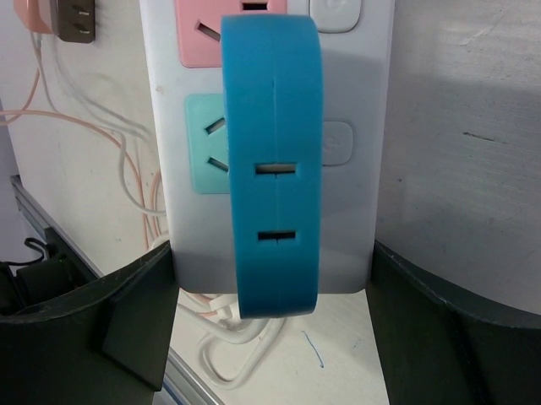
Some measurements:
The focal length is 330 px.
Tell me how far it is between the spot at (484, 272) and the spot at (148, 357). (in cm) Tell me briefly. Just about 11.8 cm.
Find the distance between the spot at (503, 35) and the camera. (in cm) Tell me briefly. About 9.4 cm from the camera.
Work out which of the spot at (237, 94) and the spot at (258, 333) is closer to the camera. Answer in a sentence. The spot at (237, 94) is nearer.
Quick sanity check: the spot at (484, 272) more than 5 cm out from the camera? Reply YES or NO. YES
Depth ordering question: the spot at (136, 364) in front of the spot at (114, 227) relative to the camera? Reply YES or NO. YES
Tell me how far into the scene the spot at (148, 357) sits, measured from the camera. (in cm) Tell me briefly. About 10.6 cm from the camera.
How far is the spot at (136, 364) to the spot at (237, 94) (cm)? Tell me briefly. Around 8.3 cm, point to point.
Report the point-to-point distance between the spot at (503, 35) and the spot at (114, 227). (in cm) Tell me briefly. Straight line: 35.1 cm.
